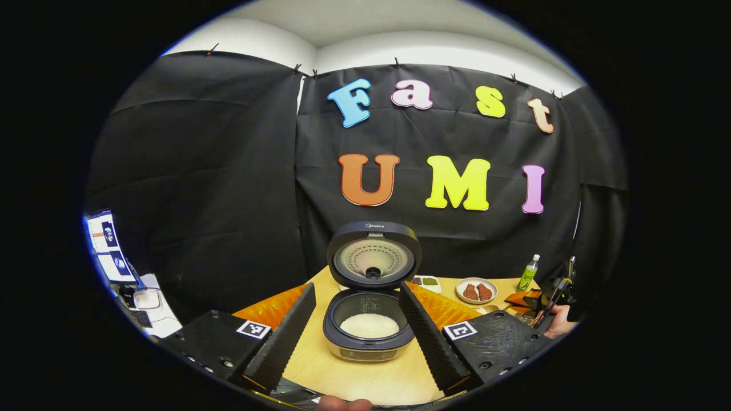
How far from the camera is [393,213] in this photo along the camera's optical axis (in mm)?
906

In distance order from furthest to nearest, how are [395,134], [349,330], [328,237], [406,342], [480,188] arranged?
[328,237] → [395,134] → [480,188] → [349,330] → [406,342]

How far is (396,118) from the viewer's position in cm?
83.2

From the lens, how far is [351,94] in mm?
870

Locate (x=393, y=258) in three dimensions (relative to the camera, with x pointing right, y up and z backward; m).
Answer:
(0.067, -0.140, -0.414)

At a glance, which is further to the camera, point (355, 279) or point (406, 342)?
point (355, 279)

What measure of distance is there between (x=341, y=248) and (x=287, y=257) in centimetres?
72.1

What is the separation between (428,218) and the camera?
85.7cm

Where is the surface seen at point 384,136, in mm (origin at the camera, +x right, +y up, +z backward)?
(102, 412, -870)

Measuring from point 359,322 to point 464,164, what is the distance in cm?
86.0

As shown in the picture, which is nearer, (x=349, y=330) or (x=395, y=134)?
(x=349, y=330)

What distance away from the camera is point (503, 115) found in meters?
0.636

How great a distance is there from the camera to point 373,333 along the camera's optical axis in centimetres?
36.1

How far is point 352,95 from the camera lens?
2.855 feet

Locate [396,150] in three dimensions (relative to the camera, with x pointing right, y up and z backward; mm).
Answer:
(159, 324, -864)

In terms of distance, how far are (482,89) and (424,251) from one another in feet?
3.519

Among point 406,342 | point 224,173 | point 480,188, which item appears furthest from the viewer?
point 480,188

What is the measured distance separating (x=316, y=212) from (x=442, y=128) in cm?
85.1

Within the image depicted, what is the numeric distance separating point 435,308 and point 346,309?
16.05 inches

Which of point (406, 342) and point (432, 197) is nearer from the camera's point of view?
point (406, 342)

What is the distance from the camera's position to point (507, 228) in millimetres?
721

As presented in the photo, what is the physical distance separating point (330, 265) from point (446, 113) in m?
0.915

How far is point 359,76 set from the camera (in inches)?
32.59
